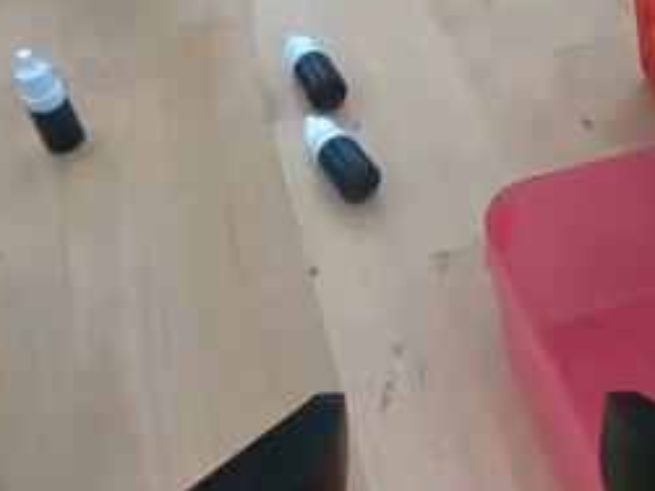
Question: How far apart, point to point, are the table at column 178, row 225 and the spot at pixel column 223, row 440? I need it in inches. Tell me briefly.
Answer: Approximately 4.1 inches.

Question: If I'm looking through this camera, how far away is the table at column 178, row 225? I need it in inches. Answer in a sentence.
Answer: I'd say 14.1 inches.

Question: How far away from the viewer does the spot at pixel column 142, row 163 sit? I need it in inches. Tell me briefly.
Answer: Roughly 15.3 inches from the viewpoint.

